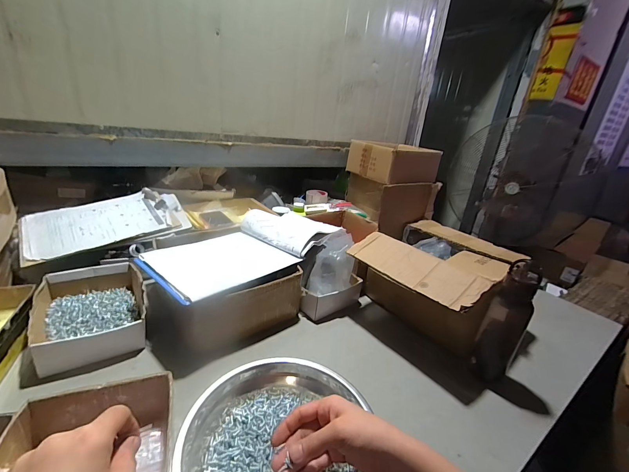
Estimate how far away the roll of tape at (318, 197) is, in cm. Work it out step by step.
Opposite edges: (305, 197), (328, 196)
Physical size ~ 9.3 cm
Apparent size = sqrt((328 - 305)**2 + (197 - 196)**2) = 23 px
Focal length ~ 290 px
Distance from the camera = focal length * physical size / apparent size = 290 * 9.3 / 23 = 117.3 cm
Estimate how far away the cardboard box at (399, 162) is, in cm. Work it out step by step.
Opposite edges: (347, 159), (438, 168)
Physical size ~ 38.3 cm
Apparent size = sqrt((438 - 347)**2 + (168 - 159)**2) = 91 px
Distance from the camera = focal length * physical size / apparent size = 290 * 38.3 / 91 = 122.1 cm
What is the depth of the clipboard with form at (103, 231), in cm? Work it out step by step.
Opposite edges: (18, 242), (180, 204)
Physical size ~ 44.0 cm
Apparent size = sqrt((180 - 18)**2 + (242 - 204)**2) = 166 px
Distance from the camera = focal length * physical size / apparent size = 290 * 44.0 / 166 = 76.9 cm
